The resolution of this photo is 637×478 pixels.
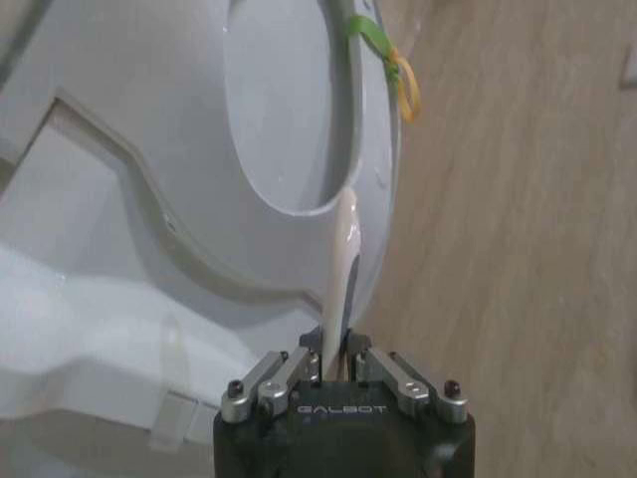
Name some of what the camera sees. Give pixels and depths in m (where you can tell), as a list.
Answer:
- raised seat (189, 240): 0.322 m
- handle (340, 261)

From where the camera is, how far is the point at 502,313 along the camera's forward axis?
624 mm

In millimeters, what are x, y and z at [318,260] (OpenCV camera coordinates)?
(-3, 18, 409)

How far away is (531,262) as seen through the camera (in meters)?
0.623

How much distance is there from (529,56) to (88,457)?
999mm

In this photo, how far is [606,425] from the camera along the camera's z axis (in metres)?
0.476

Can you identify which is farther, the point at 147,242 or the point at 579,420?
the point at 579,420

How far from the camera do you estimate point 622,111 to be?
61.9cm

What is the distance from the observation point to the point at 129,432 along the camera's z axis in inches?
10.40

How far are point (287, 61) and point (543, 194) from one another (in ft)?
1.819

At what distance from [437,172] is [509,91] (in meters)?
0.221

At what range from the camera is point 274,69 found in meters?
0.426

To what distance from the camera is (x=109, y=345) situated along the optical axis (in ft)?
0.826

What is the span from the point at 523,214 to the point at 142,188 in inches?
27.17

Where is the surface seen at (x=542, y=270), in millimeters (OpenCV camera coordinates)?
(417, 41, 606)

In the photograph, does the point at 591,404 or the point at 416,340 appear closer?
the point at 591,404

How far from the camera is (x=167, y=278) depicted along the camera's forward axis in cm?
32.5

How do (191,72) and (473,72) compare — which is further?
(473,72)
